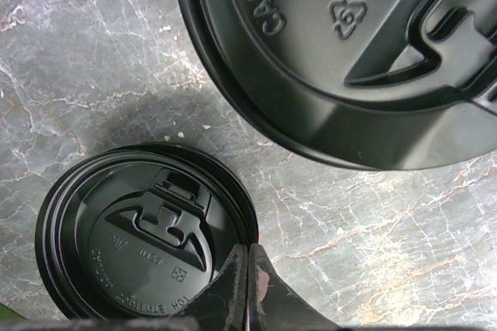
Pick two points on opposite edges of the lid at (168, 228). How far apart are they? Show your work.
Physical span ~ 9.9 cm
Edge pixels: (36, 235), (257, 225)
Apparent span = sqrt((257 - 36)**2 + (235 - 225)**2) = 221 px
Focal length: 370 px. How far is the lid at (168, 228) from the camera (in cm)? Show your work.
Depth = focal length * physical span / apparent span = 370 * 9.9 / 221 = 16.6 cm
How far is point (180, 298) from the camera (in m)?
0.170
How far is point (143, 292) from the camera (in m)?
0.173
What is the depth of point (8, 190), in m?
0.201
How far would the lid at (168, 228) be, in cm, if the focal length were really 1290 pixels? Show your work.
Depth = focal length * physical span / apparent span = 1290 * 9.9 / 221 = 57.8 cm
